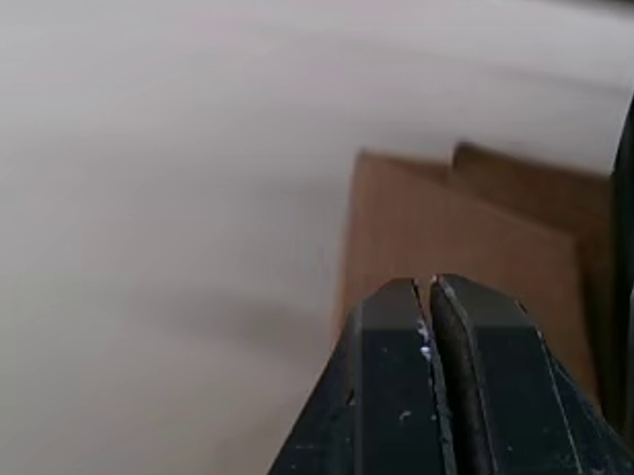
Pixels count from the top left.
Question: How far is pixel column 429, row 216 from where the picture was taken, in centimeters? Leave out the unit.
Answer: 12.4

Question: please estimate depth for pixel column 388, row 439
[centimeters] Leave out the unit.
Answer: 6.4

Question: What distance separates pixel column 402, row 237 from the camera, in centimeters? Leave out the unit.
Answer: 12.1

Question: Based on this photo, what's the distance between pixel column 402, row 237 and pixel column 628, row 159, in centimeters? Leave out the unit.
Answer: 3.4

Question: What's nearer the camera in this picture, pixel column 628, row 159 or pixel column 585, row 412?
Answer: pixel column 585, row 412

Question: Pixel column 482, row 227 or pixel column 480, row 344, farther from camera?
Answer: pixel column 482, row 227

